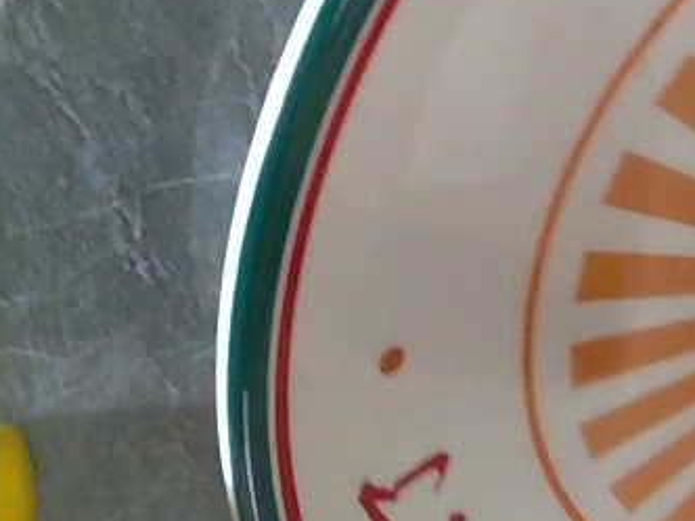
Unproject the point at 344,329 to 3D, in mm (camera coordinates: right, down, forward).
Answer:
(0, 7, 82)

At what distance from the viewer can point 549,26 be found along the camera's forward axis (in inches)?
3.01

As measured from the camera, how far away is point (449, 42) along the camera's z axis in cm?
7.2

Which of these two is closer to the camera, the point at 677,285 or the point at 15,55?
the point at 15,55

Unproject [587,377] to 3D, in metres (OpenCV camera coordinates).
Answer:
(0.030, 0.014, 0.103)

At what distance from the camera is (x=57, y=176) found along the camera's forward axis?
82 mm

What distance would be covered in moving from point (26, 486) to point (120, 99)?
0.161 feet

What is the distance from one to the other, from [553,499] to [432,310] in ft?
0.123

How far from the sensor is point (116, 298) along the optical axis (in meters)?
0.090

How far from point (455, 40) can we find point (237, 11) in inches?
0.87

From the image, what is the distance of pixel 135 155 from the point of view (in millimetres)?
83

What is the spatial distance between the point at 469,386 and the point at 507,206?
0.074 feet

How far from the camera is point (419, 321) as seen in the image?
0.290 ft

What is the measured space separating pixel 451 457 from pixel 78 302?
0.046m

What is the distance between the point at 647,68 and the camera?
85 mm

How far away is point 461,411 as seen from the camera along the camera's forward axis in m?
0.097

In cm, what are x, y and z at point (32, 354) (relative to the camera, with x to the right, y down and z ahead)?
(-3.4, 1.0, 9.0)

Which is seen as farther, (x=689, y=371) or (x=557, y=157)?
(x=689, y=371)

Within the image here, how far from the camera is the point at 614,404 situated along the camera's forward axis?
0.348ft
